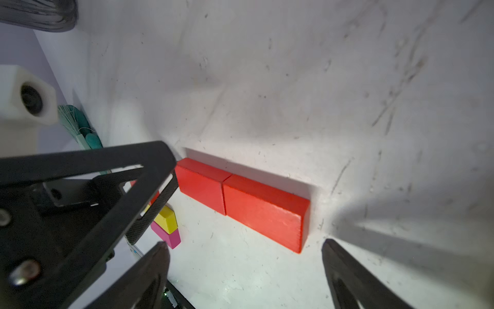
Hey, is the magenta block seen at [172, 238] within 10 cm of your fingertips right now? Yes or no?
No.
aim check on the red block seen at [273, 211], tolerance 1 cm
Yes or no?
No.
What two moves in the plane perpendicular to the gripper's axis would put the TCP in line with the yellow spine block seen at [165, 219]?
10.6 cm to the left, then 9.2 cm down.
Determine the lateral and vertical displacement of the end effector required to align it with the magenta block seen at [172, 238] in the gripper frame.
10.5 cm to the left, then 13.0 cm down.
